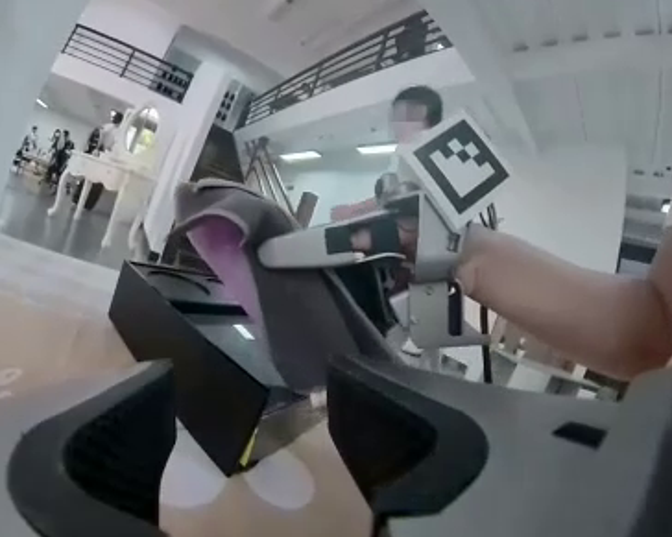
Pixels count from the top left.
Operator: Need depth of the spot at (390, 183) from the camera. Roughly is fine.
Robot: 22cm, roughly.
Operator: The spot at (335, 117) — depth? Roughly is fine.
Robot: 340cm, roughly.
Operator: Which is farther away in this picture, the spot at (384, 39) or the spot at (87, 303)?
Robot: I think the spot at (384, 39).
Operator: Which has the larger distance to the camera, the spot at (392, 178) or the spot at (440, 192)?
Robot: The spot at (392, 178) is farther.
Operator: Tell me the distance from the camera to the spot at (460, 401). Roughly is fine.
Robot: That's 6cm.
